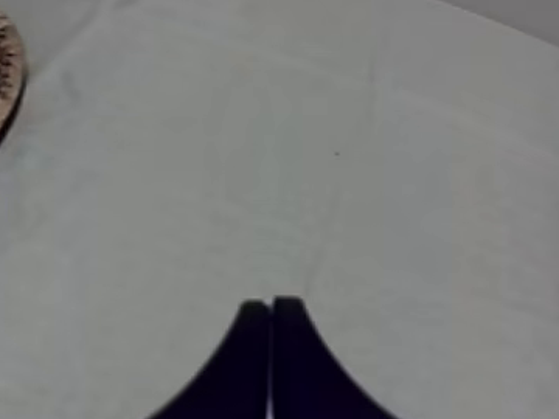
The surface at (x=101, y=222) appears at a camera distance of 12.9 in.
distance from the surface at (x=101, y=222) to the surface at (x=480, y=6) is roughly 18.1 in
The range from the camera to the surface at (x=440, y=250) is 14.3 in.
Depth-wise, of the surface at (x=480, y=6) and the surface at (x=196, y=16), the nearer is the surface at (x=196, y=16).
